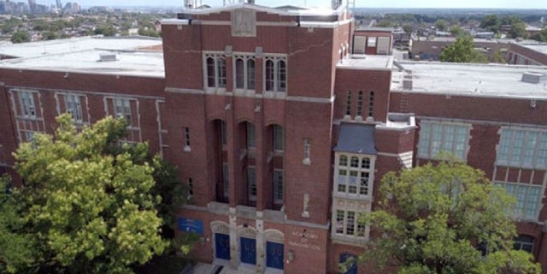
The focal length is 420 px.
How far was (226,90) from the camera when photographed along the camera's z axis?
31.9 m

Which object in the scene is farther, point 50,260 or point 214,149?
point 214,149

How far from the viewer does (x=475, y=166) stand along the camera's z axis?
102ft

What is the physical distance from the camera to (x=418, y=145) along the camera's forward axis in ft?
104

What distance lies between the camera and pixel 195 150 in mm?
34125

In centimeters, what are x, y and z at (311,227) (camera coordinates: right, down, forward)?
(299, 708, 3297)

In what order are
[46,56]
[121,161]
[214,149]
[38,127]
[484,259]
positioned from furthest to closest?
[46,56] > [38,127] > [214,149] > [121,161] > [484,259]

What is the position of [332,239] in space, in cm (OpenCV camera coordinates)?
(468, 805, 3309)

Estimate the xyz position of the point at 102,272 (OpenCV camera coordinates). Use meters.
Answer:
(-11.26, 8.90, 27.58)

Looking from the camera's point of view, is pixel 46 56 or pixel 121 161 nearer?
pixel 121 161

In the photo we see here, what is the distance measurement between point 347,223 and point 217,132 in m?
12.9

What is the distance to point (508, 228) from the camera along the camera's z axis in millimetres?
24250

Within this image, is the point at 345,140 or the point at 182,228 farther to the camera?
the point at 182,228

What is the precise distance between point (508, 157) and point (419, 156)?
6089mm

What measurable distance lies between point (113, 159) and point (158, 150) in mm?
8781

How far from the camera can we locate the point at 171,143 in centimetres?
3462

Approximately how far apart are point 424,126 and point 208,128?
16.6 metres

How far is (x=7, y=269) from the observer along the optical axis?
24438mm

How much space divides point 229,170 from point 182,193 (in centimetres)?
413

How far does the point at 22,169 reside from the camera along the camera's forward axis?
2809 cm

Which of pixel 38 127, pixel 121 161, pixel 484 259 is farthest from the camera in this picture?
pixel 38 127

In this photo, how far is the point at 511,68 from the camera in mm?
46156

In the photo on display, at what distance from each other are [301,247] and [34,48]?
176 ft
